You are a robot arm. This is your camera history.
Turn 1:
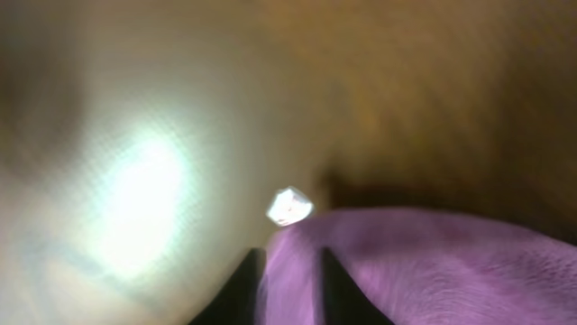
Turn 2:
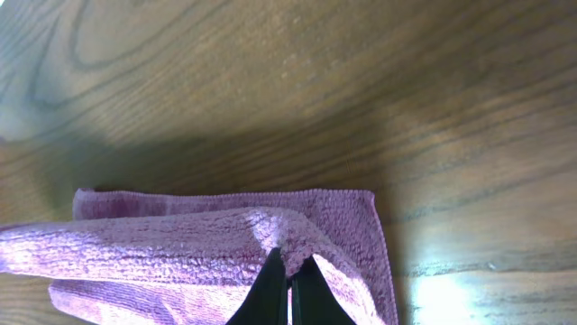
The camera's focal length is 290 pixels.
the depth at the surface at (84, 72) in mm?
248
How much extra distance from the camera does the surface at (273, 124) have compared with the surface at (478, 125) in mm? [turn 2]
46
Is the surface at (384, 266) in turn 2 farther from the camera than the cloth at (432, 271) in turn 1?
No.
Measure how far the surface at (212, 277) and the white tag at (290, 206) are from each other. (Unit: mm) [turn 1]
73
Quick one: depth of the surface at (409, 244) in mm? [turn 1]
175
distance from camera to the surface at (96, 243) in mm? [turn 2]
182
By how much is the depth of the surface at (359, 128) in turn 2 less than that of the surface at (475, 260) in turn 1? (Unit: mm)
23
